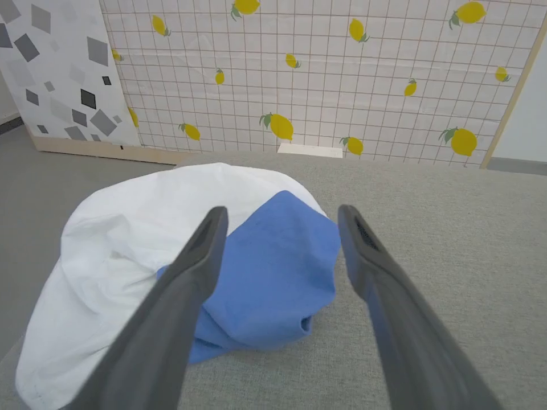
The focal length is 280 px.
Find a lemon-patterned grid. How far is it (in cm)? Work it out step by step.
Pixel: (316, 61)
Endpoints: (121, 83), (517, 83)
Size in the image = 517 - 121 = 396 px
Real size ≈ 125.3 cm
Distance from the camera = focal length · real size / size in the image = 280 · 125.3 / 396 = 88.6 cm
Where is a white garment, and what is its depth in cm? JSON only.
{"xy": [131, 225], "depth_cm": 25.7}
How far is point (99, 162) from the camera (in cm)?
122.5
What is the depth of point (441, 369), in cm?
6.2
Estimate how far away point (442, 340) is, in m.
0.067
